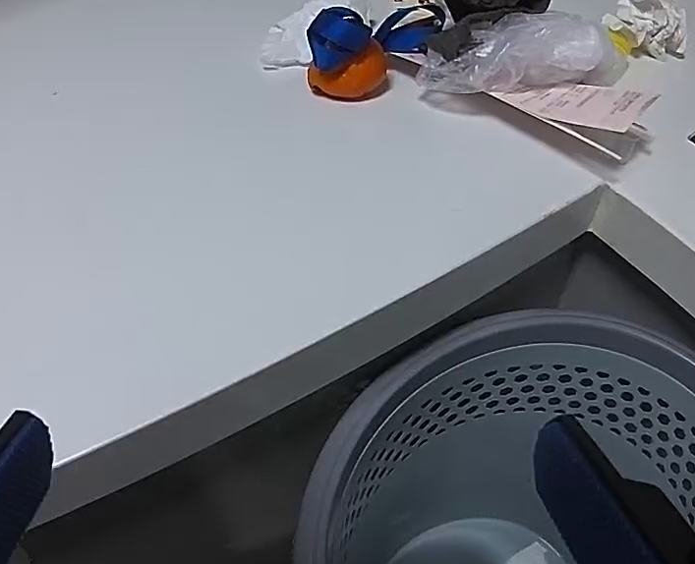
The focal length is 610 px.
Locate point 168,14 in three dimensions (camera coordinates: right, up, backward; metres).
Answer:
(-0.152, 0.232, -0.468)

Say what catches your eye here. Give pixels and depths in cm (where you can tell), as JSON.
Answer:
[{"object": "white counter", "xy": [98, 220], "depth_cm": 28.5}, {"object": "clear plastic bag", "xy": [531, 50]}, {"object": "crumpled tissue", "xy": [654, 19], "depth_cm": 40.4}]

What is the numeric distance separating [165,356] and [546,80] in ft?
0.840

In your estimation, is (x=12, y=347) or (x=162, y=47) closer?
(x=12, y=347)

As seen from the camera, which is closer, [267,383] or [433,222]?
[267,383]

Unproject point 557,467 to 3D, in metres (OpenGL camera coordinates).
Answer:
(0.040, -0.035, -0.105)

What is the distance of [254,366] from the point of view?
22.9 cm

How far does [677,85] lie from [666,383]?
22.9cm

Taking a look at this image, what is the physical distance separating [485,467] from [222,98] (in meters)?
0.318

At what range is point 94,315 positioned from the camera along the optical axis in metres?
0.245

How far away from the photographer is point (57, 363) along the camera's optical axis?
226mm

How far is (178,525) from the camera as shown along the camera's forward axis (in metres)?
0.318

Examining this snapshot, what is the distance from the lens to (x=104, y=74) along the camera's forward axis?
1.299 feet

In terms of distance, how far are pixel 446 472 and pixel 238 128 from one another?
0.901ft

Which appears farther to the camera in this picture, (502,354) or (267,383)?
(502,354)

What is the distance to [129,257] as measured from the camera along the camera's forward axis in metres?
0.268

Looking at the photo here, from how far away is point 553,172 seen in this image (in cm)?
31.5

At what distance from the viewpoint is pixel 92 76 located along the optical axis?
0.394 m
